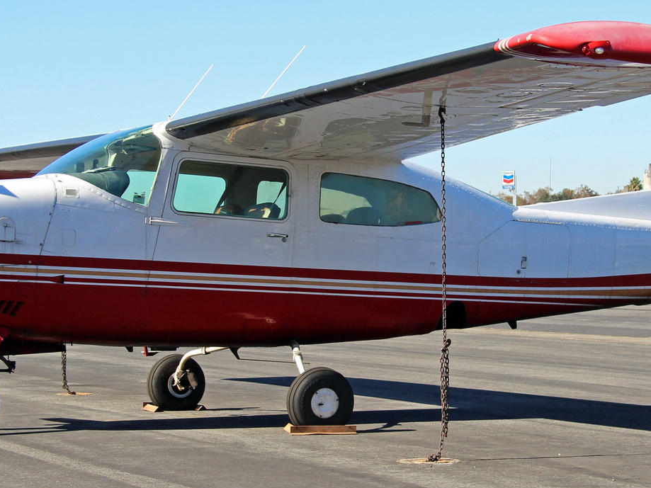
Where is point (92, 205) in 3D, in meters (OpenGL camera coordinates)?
(-2.02, 0.33, -8.95)

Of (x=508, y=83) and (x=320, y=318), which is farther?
(x=320, y=318)

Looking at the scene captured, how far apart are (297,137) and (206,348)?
2422 millimetres

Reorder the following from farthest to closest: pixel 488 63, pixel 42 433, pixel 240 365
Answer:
1. pixel 240 365
2. pixel 42 433
3. pixel 488 63

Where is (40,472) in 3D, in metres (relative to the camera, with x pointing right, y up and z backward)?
(-2.00, -1.60, -7.29)

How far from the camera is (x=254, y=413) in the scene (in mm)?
10268

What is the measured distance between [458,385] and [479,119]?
483cm

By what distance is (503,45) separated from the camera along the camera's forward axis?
6.39m

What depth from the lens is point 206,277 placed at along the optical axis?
363 inches

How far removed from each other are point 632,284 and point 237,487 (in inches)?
227

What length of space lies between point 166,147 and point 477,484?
4276mm

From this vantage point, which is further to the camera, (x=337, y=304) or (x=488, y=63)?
(x=337, y=304)

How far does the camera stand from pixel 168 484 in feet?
22.5

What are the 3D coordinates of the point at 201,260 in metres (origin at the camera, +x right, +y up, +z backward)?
(-1.11, -0.14, -9.20)

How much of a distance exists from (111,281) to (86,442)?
1.37m

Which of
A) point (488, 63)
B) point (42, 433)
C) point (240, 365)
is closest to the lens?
point (488, 63)

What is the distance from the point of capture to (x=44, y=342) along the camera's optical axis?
29.9 ft

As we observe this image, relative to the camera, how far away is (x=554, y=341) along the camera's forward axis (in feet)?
61.1

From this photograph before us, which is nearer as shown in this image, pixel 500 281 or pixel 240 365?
pixel 500 281

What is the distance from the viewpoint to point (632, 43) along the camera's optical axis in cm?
605

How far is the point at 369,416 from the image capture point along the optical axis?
10.2 meters

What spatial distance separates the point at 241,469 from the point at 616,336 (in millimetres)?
13434

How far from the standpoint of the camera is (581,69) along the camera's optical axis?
6903 mm
